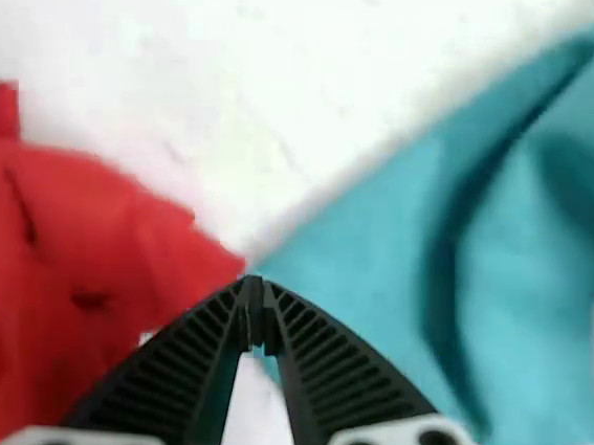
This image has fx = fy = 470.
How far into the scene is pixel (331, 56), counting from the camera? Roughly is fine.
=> 6 in
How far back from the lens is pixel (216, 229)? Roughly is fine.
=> 6 in
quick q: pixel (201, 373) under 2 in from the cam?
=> Nope
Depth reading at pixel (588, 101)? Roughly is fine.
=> 5 in
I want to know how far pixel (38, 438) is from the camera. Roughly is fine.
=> 3 in
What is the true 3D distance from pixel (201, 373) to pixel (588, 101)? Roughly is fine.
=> 5 in
